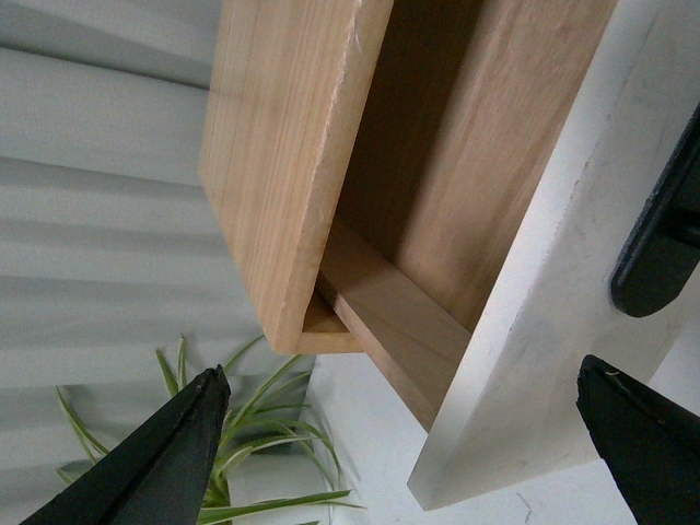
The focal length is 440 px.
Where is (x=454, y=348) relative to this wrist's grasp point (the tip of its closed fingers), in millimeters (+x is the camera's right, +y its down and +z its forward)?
(33, 10, 72)

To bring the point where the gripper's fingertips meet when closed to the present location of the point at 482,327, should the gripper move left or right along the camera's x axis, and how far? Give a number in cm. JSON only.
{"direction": "right", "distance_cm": 2.1}

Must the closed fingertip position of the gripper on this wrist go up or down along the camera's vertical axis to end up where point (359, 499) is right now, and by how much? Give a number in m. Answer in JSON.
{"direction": "down", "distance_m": 0.241}

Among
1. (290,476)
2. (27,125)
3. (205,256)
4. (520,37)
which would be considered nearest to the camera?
(520,37)

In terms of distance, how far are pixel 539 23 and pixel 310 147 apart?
0.335 feet

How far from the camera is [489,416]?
0.10 meters

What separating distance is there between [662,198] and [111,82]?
41.0cm

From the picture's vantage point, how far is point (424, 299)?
0.685ft

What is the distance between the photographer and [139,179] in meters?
0.42

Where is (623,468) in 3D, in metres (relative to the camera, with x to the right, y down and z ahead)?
(0.054, 0.040, 0.086)

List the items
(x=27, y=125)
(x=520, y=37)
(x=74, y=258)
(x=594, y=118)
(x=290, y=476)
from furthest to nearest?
(x=290, y=476)
(x=74, y=258)
(x=27, y=125)
(x=520, y=37)
(x=594, y=118)

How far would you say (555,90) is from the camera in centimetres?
16.0

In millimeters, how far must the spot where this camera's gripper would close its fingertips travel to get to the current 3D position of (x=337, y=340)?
85

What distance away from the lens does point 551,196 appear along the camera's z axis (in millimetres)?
81

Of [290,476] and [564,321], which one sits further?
[290,476]

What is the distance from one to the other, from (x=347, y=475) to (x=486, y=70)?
475 millimetres

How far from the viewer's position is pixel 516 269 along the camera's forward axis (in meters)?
0.09

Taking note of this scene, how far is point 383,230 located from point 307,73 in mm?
108

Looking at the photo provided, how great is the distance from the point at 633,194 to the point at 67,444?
24.22 inches

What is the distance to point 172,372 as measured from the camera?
0.52 metres

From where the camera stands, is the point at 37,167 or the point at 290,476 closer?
the point at 37,167

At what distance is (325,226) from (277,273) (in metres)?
0.03

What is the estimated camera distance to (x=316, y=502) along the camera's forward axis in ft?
1.52

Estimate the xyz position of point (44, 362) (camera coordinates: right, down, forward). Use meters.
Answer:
(-0.321, 0.099, 0.453)

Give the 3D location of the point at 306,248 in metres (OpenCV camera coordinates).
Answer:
(-0.016, -0.007, 0.160)

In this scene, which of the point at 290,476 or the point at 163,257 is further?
the point at 290,476

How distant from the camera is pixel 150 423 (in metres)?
0.08
